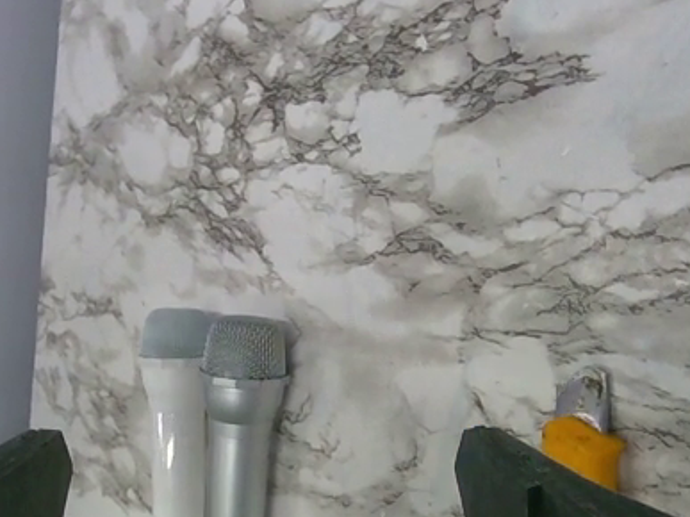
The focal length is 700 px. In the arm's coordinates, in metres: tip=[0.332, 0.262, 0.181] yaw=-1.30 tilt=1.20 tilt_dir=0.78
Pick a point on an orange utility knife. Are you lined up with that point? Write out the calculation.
Orange utility knife: pixel (580, 443)
Spot straight below the gripper: (625, 427)
Offset right in the picture: about -0.010 m
Offset up in the picture: about -0.006 m
Picture right, in the arm's axes = (cos(yaw), sin(yaw)) = (cos(-1.30), sin(-1.30)) = (0.267, -0.964)
Picture up, in the arm's axes = (-sin(yaw), cos(yaw)) = (0.964, 0.267)
Move = offset right * picture right + offset up * picture up = -0.010 * (0.267, -0.964) + (-0.006) * (0.964, 0.267) = (-0.008, 0.008) m
Target = tip + move = (0.332, 0.262) + (-0.008, 0.008) = (0.324, 0.270) m
Length of the move = sqrt((-0.008)^2 + 0.008^2) = 0.011 m
Lined up (within 0.02 m)? 0.011 < 0.02, so yes
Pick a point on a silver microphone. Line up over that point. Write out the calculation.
Silver microphone: pixel (243, 362)
Spot straight below the gripper: (625, 427)
Offset right in the picture: about -0.180 m
Offset up in the picture: about 0.032 m
Picture right, in the arm's axes = (cos(yaw), sin(yaw)) = (cos(-1.30), sin(-1.30)) = (0.267, -0.964)
Picture up, in the arm's axes = (-sin(yaw), cos(yaw)) = (0.964, 0.267)
Move = offset right * picture right + offset up * picture up = -0.180 * (0.267, -0.964) + 0.032 * (0.964, 0.267) = (-0.017, 0.182) m
Target = tip + move = (0.332, 0.262) + (-0.017, 0.182) = (0.315, 0.444) m
Length of the move = sqrt((-0.017)^2 + 0.182^2) = 0.183 m
Lined up before moving (within 0.02 m)? 0.183 >= 0.02, so no
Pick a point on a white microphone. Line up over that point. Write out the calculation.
White microphone: pixel (172, 344)
Spot straight below the gripper: (625, 427)
Offset right in the picture: about -0.250 m
Offset up in the picture: about 0.046 m
Picture right, in the arm's axes = (cos(yaw), sin(yaw)) = (cos(-1.30), sin(-1.30)) = (0.267, -0.964)
Picture up, in the arm's axes = (-sin(yaw), cos(yaw)) = (0.964, 0.267)
Move = offset right * picture right + offset up * picture up = -0.250 * (0.267, -0.964) + 0.046 * (0.964, 0.267) = (-0.022, 0.253) m
Target = tip + move = (0.332, 0.262) + (-0.022, 0.253) = (0.310, 0.515) m
Length of the move = sqrt((-0.022)^2 + 0.253^2) = 0.254 m
Lined up before moving (within 0.02 m)? 0.254 >= 0.02, so no
